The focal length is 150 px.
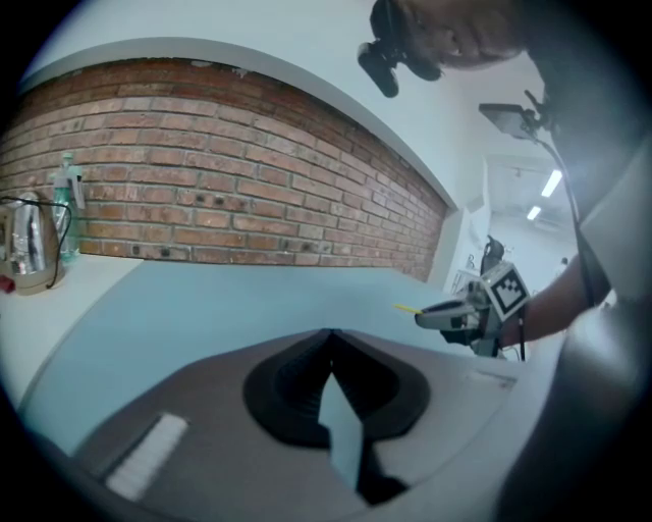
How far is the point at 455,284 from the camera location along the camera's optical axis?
7.934 ft

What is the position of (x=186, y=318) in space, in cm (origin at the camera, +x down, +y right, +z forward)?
(10.8, -24.4, 20.8)

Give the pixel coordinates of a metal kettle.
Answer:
(25,246)

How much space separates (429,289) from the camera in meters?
0.689

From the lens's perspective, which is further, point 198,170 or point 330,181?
point 330,181

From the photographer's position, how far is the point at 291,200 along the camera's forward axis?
0.532 m

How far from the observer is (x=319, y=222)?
0.616m

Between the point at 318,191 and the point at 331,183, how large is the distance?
0.234 feet

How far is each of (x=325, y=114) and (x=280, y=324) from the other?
726 mm

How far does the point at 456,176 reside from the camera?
99.9 centimetres

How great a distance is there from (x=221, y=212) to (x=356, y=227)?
56.1 centimetres

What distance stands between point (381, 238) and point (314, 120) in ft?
2.177

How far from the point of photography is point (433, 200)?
110.6cm

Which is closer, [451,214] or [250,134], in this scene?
[250,134]

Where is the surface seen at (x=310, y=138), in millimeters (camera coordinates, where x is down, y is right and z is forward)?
(-441, -58, 490)

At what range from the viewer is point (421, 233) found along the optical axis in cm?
111.7

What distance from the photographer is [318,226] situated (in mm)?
620

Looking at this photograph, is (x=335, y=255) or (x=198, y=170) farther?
(x=335, y=255)
